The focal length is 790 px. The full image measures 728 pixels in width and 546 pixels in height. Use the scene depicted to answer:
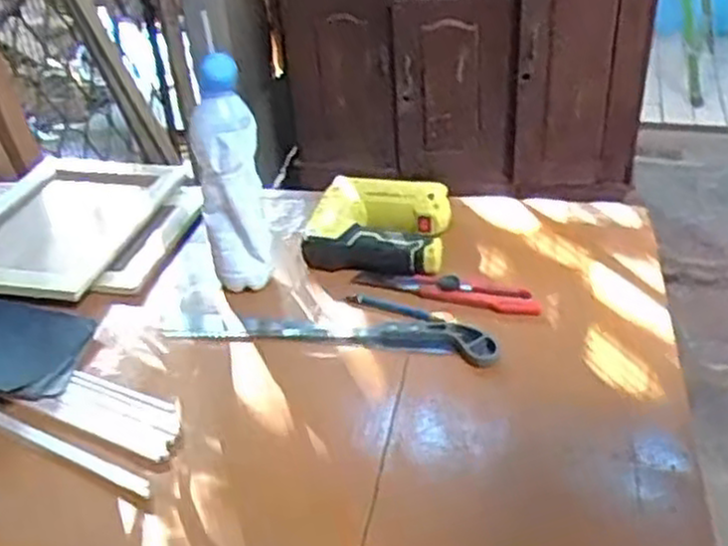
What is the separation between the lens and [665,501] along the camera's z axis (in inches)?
28.40

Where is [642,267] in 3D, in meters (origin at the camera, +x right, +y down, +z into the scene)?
(0.296, -0.006, 0.838)

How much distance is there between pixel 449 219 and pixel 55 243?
442 mm

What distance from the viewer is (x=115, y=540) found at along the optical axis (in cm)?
58.7

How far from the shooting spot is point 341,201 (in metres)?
0.90

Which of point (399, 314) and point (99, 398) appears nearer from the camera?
point (99, 398)

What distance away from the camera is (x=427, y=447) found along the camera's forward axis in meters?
0.74

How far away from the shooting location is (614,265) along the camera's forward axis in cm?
85.4

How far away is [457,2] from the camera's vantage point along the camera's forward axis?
1.91 m

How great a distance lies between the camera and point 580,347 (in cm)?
76.0

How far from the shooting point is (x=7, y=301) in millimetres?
809

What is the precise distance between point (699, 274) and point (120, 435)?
188.8 centimetres

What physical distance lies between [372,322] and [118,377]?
245 mm

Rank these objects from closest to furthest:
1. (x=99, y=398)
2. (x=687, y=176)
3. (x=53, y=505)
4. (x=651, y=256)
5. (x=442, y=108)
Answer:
(x=53, y=505) < (x=99, y=398) < (x=651, y=256) < (x=442, y=108) < (x=687, y=176)

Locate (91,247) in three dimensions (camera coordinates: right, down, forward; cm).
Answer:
(-30.1, -2.9, 87.5)

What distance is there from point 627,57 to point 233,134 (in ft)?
4.77

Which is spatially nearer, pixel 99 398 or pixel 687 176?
pixel 99 398

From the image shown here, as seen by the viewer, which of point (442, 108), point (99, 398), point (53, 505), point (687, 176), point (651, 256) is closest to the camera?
point (53, 505)

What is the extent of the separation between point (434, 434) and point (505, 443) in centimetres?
6.8

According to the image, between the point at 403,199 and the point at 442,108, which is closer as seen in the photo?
the point at 403,199

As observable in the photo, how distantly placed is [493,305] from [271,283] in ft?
0.78

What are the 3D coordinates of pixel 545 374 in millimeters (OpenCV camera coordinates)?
(174, 97, 755)

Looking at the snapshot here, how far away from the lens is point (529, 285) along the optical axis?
824mm
